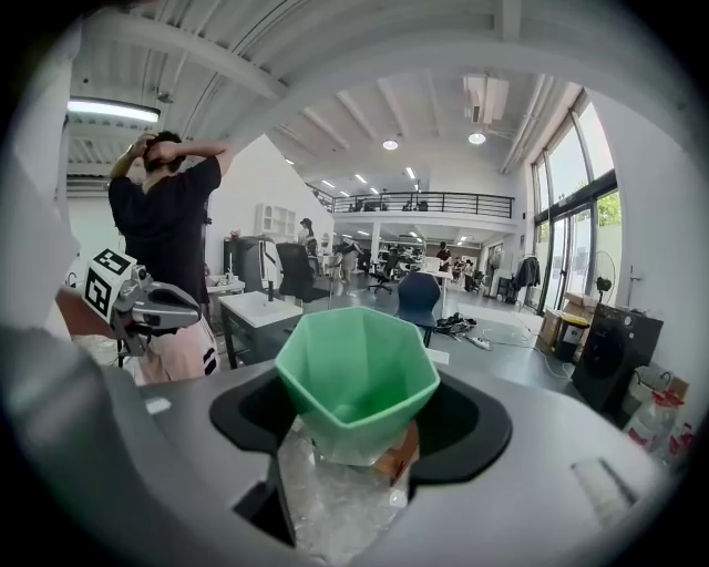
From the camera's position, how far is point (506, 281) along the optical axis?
14.158 ft

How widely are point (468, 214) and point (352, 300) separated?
5194 millimetres

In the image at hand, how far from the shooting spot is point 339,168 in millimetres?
7468

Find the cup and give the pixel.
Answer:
[355, 375]

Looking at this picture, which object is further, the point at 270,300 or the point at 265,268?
the point at 265,268

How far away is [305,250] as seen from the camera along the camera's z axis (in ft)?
5.10

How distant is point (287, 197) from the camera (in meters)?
3.92

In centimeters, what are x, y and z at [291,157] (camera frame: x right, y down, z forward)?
(-345.3, -642.3, 732.5)

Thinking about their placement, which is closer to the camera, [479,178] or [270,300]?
[270,300]

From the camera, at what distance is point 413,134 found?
5.18 metres

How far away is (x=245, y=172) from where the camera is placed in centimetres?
269.5

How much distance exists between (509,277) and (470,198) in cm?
314.7

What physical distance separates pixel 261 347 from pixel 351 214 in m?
7.23

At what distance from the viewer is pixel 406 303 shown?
175.0 cm

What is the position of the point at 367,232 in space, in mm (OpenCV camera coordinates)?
(455, -2172, 7463)

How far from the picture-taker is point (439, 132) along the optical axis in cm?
474.3

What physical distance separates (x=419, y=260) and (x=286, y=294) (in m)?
5.80

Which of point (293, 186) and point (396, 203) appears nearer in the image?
point (293, 186)
